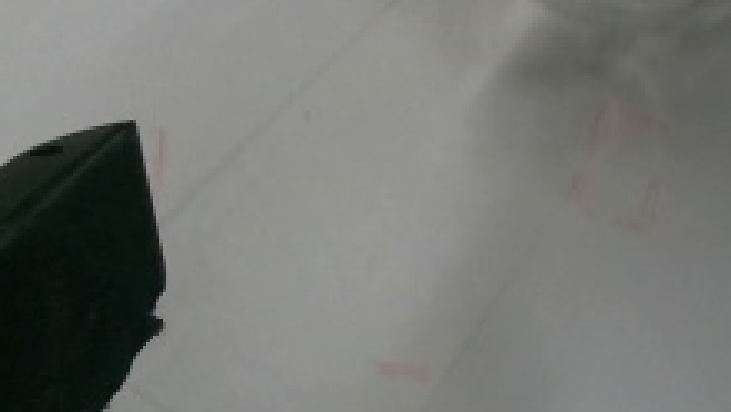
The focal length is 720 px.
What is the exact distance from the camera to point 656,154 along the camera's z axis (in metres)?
0.23

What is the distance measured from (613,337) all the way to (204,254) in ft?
0.38

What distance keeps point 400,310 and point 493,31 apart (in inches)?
4.61

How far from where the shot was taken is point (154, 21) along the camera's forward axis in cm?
27.0

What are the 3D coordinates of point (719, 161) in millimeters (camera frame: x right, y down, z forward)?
(116, -15, 223)

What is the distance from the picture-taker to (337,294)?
203mm

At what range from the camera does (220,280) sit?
0.21 m

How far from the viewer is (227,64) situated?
0.839 ft

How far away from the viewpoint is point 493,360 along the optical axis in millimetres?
189

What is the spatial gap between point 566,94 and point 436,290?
0.09m

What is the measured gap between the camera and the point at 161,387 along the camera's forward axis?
7.52 inches

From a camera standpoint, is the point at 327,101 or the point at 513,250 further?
the point at 327,101

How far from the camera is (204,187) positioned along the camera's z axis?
226 mm

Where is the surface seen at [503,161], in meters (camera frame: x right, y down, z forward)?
(0.044, -0.014, 0.227)

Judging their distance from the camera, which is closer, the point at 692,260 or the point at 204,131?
the point at 692,260

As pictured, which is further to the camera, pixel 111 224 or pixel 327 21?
pixel 327 21

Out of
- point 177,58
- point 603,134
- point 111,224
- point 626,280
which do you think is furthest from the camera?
point 177,58

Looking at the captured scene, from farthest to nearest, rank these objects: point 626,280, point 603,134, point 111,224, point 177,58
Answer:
1. point 177,58
2. point 603,134
3. point 626,280
4. point 111,224

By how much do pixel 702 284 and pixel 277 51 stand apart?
16.0 cm

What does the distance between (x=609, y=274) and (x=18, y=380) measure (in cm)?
16.8

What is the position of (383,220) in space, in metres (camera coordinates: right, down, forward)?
(0.006, 0.004, 0.216)

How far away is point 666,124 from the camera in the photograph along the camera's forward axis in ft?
0.77

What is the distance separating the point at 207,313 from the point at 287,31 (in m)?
0.11
